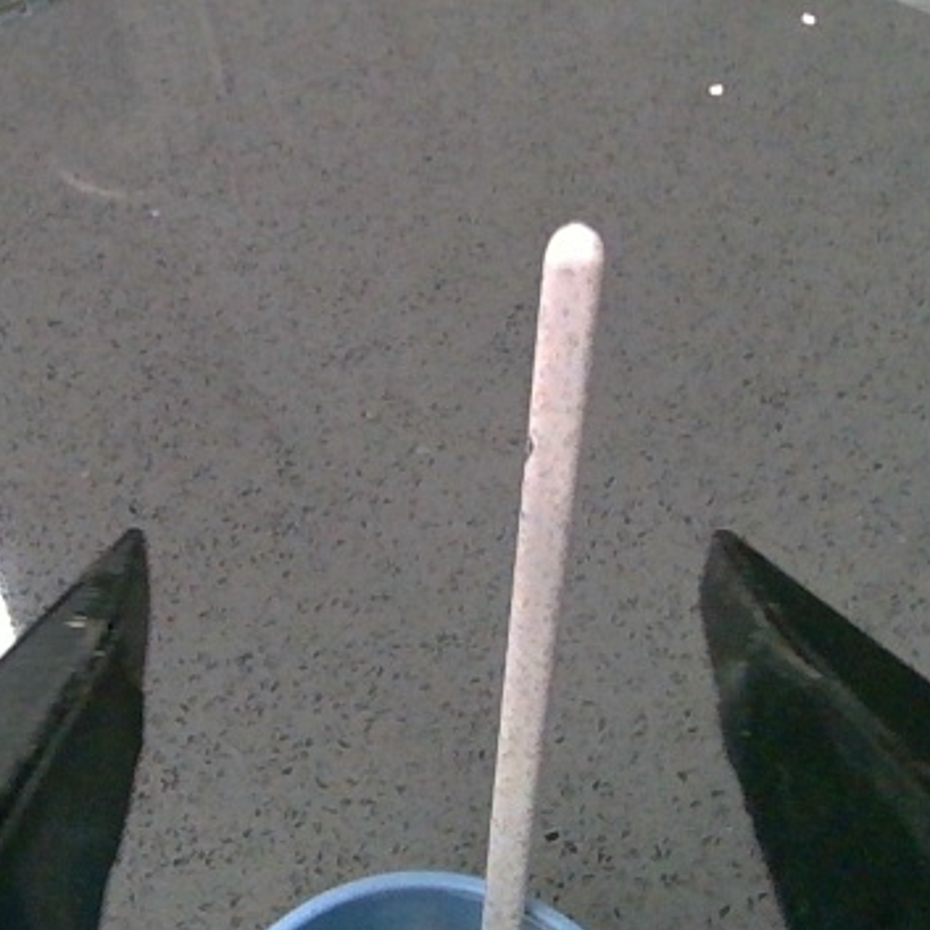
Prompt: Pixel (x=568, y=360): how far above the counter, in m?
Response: 0.210

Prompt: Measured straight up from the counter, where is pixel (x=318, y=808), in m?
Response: 0.000

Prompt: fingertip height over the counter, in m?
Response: 0.207

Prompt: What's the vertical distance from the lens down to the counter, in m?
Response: 0.292

